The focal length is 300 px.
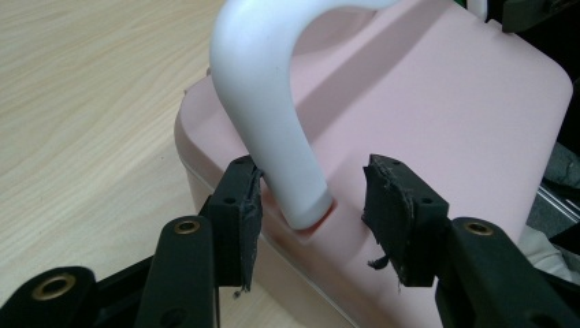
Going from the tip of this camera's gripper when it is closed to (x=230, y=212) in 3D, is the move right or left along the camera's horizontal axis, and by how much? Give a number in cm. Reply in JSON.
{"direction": "left", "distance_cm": 2.4}

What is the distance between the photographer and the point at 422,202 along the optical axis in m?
0.074

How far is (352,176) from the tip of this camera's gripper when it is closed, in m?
0.017

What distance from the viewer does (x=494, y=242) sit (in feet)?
0.209

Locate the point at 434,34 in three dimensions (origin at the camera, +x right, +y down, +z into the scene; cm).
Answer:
(9.1, -8.2, 18.7)

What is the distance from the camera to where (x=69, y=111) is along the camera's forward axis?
0.267m

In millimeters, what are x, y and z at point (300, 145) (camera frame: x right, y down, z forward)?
(3, -6, 88)

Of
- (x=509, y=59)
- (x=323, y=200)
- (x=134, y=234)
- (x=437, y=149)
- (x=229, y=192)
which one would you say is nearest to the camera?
(x=229, y=192)

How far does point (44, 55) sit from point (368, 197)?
0.346m

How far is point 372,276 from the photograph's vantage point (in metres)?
0.092

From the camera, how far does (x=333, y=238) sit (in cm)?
9.9

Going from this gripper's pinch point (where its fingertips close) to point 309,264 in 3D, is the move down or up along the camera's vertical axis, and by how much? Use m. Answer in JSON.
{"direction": "down", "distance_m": 0.029}

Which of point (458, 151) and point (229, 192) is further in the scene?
point (458, 151)

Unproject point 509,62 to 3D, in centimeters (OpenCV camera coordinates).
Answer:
(14.0, -6.5, 18.8)

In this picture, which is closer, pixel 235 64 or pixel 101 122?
pixel 235 64

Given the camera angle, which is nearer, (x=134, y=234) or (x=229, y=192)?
(x=229, y=192)

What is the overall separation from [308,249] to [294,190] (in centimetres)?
2.1

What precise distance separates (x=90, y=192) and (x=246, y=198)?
0.224 m

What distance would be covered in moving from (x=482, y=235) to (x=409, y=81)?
123mm

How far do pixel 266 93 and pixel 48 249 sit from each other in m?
0.235

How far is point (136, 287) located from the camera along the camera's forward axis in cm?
6.4

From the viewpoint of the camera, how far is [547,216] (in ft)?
3.770

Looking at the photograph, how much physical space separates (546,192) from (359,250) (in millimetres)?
1494

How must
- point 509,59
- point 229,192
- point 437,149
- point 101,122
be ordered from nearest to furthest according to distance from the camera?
point 229,192 → point 437,149 → point 509,59 → point 101,122

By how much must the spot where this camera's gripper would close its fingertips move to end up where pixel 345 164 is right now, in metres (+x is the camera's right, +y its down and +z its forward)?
(0.014, -0.007, 0.011)

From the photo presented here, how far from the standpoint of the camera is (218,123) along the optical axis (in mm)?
117

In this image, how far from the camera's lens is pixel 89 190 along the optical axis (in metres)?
0.241
